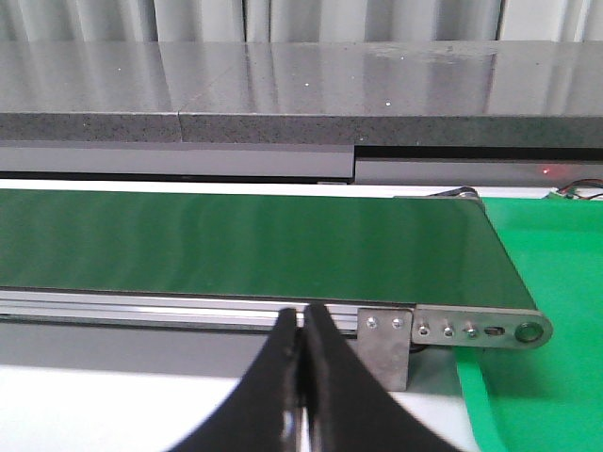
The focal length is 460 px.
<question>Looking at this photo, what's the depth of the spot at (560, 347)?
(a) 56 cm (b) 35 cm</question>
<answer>(b) 35 cm</answer>
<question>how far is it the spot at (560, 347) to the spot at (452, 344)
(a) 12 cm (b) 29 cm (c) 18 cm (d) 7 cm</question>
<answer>(a) 12 cm</answer>
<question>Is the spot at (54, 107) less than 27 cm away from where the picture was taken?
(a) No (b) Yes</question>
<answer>(a) No</answer>
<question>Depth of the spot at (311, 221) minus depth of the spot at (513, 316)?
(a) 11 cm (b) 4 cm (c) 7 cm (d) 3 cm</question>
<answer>(a) 11 cm</answer>
